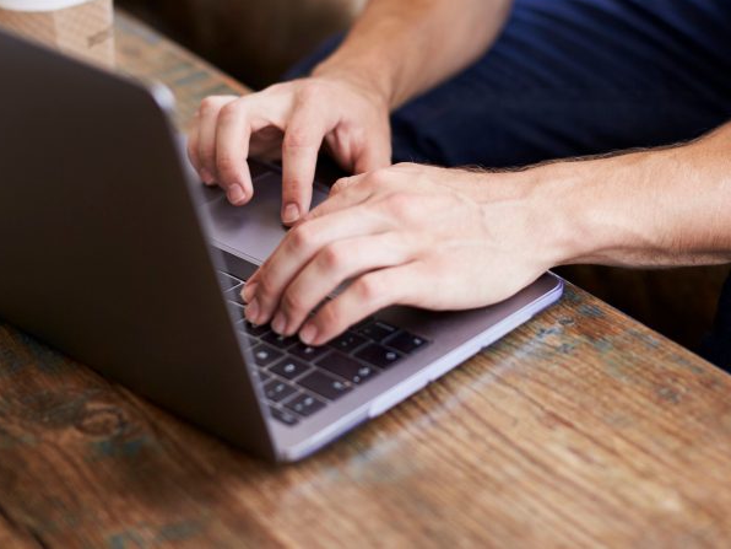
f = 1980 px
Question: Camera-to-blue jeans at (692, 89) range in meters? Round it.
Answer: ~1.5 m

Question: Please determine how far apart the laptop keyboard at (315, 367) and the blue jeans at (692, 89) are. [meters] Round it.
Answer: ~0.6 m

